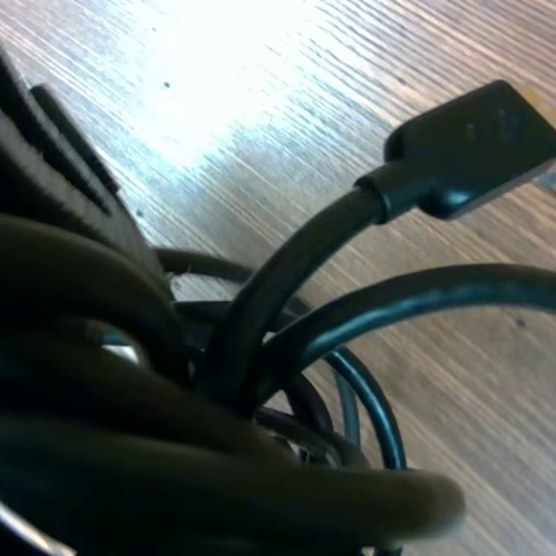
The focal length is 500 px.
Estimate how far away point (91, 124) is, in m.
0.238
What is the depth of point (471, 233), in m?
0.178
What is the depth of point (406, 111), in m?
0.188
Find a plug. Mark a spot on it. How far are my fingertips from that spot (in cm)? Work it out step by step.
Where the fingertips would meet: pixel (225, 460), depth ≈ 9.5 cm
Plug: pixel (481, 144), depth ≈ 9.6 cm
Forward = object depth - fingertip depth = 9.6 - 9.5 = 0.1 cm
Right of the fingertips ≈ 4.9 cm
Down from the fingertips ≈ -6.0 cm
Total distance = √(forward² + right² + down²) = √(0.1² + 4.9² + (-6.0)²) = 7.7 cm
